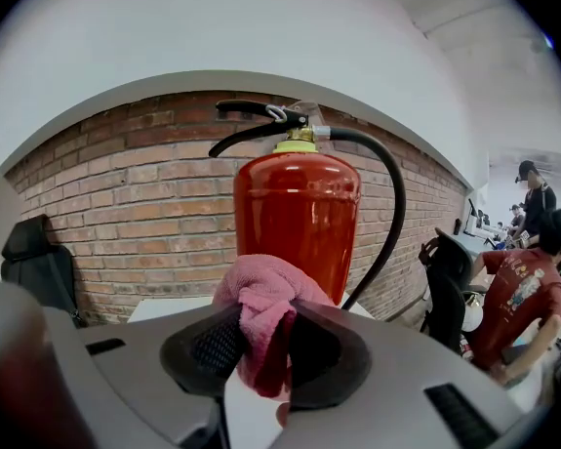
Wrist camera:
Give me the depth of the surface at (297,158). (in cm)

It's 11.6 cm away.

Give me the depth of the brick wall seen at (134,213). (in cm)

It's 35.3 cm away.

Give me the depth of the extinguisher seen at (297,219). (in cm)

It's 12.7 cm away.

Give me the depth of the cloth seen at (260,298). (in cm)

It's 8.9 cm away.

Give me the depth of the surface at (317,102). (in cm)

It's 41.1 cm away.

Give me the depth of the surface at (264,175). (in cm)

It's 11.9 cm away.

